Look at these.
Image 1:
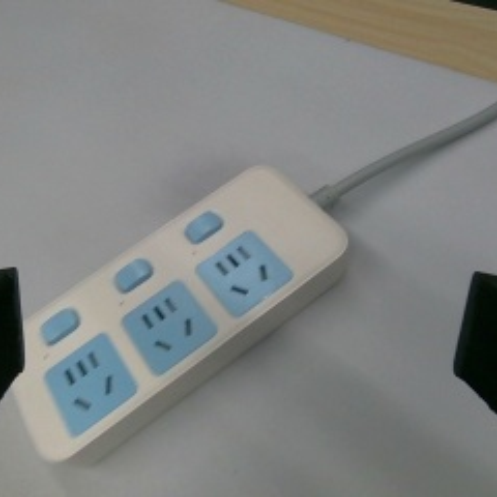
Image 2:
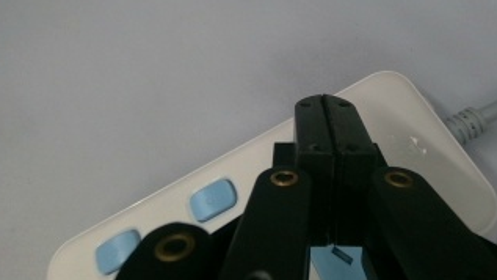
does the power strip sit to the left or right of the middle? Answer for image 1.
Left

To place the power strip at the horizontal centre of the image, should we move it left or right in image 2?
Left

